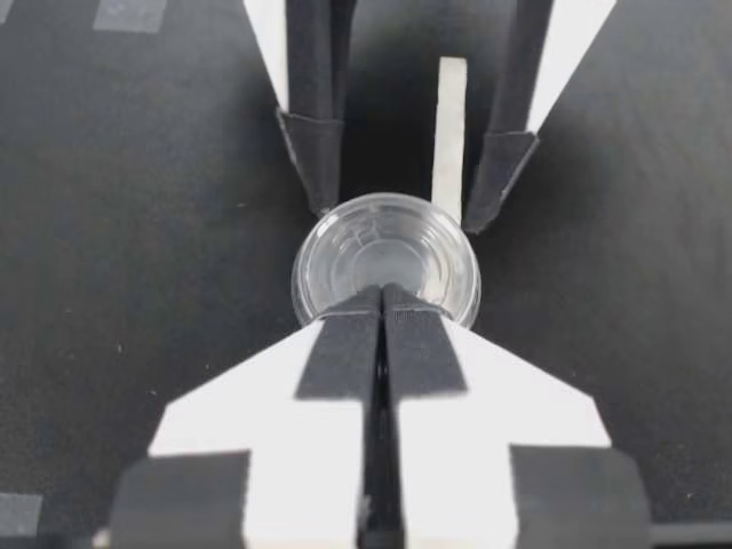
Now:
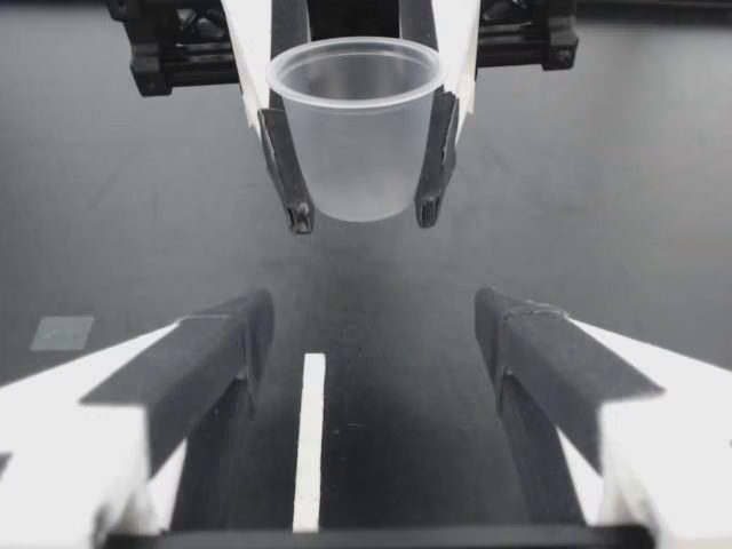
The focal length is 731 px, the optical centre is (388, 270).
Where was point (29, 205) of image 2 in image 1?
out of view
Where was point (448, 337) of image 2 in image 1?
[630, 48]
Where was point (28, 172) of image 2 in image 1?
out of view
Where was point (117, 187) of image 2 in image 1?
out of view
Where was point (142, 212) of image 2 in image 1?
out of view
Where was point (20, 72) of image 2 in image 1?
out of view
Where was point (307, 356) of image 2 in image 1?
[443, 59]
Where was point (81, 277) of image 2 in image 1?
out of view
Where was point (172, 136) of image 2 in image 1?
out of view
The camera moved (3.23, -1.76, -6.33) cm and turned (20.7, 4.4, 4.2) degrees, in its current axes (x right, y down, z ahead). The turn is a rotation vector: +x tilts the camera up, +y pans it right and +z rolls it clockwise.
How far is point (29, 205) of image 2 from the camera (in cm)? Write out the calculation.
Same point in image 1: out of view, so can't triangulate
Depth by eye ≈ 37.3 cm
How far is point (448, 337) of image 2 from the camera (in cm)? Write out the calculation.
Same point in image 1: (630, 48)
Lens distortion: small
Corrected for the turn = (630, 48) rotated by (-20.7, -4.4, -4.2) degrees = (553, 306)
Parallax in x = 553 - 448 = 105 px
Pixels from centre = 553 - 388 = 165 px
Depth = (focal length * move right - pixels from centre * move ahead) / parallax = (731 * 3.23 - 165 * (-6.33)) / 105 = (2361.13 - (-1044.45)) / 105 = 3405.58 / 105 = 32.4 cm
